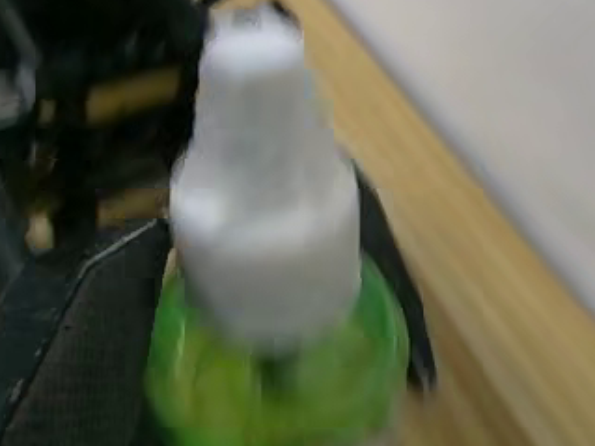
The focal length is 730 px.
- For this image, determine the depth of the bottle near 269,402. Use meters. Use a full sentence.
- The bottle near 269,402 sits 0.109m from the camera.
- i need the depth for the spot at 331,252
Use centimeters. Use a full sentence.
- From the lens, the spot at 331,252 is about 10.0cm away.
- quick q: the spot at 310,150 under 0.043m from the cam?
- no
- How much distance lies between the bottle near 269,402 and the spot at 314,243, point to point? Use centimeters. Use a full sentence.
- Measured in 3D, the distance from the bottle near 269,402 to the spot at 314,243 is 2.7cm.
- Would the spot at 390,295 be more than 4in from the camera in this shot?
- yes
